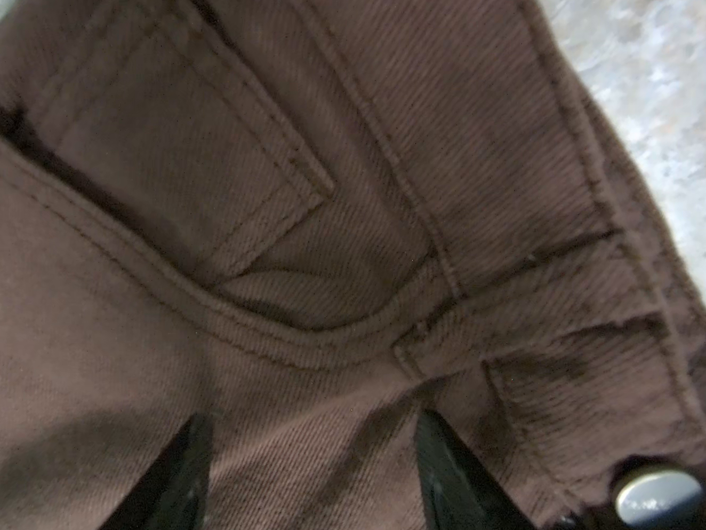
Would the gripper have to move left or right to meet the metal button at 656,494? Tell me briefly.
The metal button at 656,494 lies to the gripper's right.

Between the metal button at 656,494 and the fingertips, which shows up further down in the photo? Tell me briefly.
In the photo, the metal button at 656,494 appears further down.

